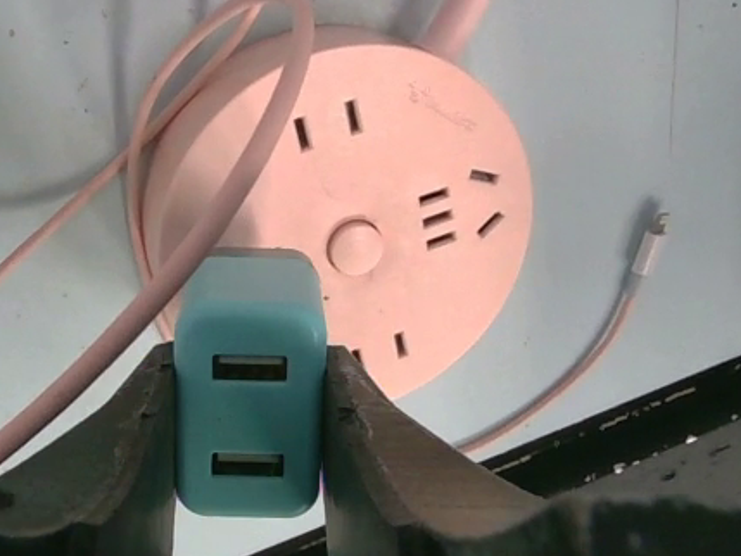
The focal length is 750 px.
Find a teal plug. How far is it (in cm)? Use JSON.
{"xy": [249, 325], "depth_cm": 12.3}
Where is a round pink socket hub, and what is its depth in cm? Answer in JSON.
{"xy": [392, 194], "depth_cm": 18.4}
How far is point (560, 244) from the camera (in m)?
0.239
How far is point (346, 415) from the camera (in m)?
0.109
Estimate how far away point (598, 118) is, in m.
0.223
